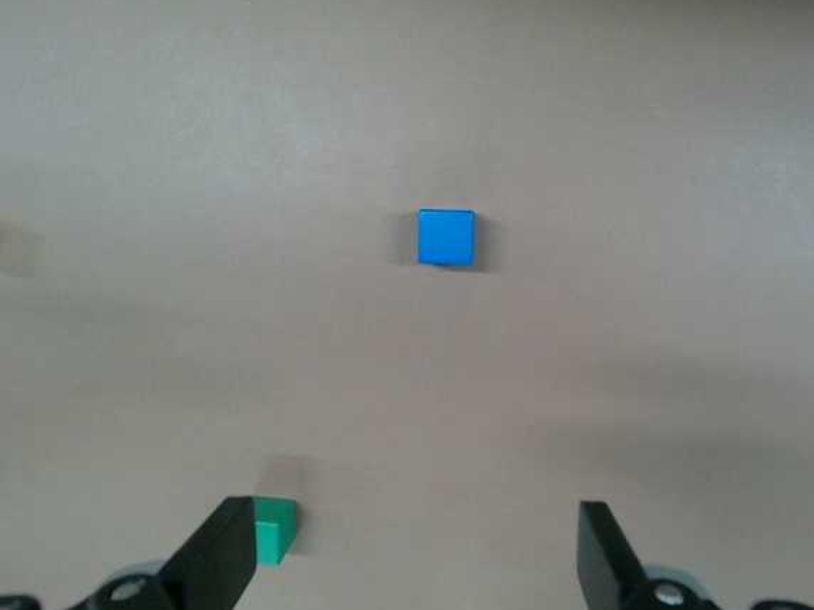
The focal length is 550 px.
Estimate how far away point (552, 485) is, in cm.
58.8
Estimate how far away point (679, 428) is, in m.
0.57
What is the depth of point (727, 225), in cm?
53.3
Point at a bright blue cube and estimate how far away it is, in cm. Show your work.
Position in the image: (444, 229)
Endpoints: (446, 209), (446, 265)
Span in pixels = 265 - 209 = 56 px
True span ≈ 5.0 cm
Distance from the camera = focal length × true span / span in pixels = 550 × 5.0 / 56 = 49.1 cm
